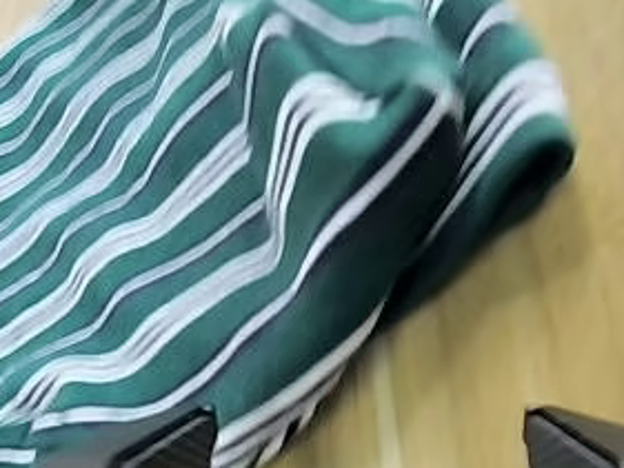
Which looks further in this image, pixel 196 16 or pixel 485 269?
pixel 196 16

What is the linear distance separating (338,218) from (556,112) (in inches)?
1.76

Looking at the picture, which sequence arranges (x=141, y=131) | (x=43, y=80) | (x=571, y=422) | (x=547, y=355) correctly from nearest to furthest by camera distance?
1. (x=571, y=422)
2. (x=547, y=355)
3. (x=141, y=131)
4. (x=43, y=80)

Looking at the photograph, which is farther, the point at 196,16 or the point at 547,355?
the point at 196,16

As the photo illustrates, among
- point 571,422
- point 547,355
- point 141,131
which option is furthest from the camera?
point 141,131

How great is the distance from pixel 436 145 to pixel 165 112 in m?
0.126

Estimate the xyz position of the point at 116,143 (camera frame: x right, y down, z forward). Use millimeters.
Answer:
(-70, -31, 256)

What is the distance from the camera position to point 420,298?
147mm

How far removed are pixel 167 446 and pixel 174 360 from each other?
0.103 metres

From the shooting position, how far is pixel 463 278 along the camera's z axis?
14.1 centimetres

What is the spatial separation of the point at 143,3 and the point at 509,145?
7.88 inches

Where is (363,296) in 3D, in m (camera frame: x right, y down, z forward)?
(0.011, 0.013, 0.138)

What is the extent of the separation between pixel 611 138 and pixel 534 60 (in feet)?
0.069

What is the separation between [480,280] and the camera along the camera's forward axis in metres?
0.138

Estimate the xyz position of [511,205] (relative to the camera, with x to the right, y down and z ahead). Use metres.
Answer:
(0.040, -0.006, 0.135)

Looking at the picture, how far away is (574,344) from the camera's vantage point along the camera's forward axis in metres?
0.119

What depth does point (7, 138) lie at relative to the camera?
325mm

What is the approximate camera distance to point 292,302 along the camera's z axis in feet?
0.468

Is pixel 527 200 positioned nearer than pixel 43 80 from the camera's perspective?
Yes

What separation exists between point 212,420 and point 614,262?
7.7 cm

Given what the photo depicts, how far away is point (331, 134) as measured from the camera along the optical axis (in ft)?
0.440

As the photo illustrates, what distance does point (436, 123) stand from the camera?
0.421ft

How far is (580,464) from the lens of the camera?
0.239 feet
